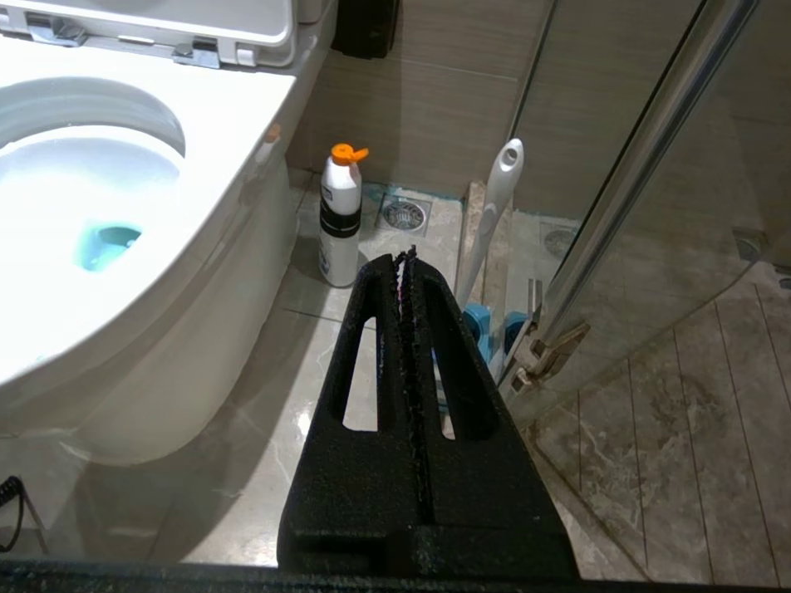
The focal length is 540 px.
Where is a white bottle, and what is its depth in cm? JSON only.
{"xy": [340, 222], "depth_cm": 82.3}
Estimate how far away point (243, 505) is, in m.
0.72
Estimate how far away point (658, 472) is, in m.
0.75
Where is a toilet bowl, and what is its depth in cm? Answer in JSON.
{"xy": [60, 150], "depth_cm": 64.7}
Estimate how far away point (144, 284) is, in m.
0.43
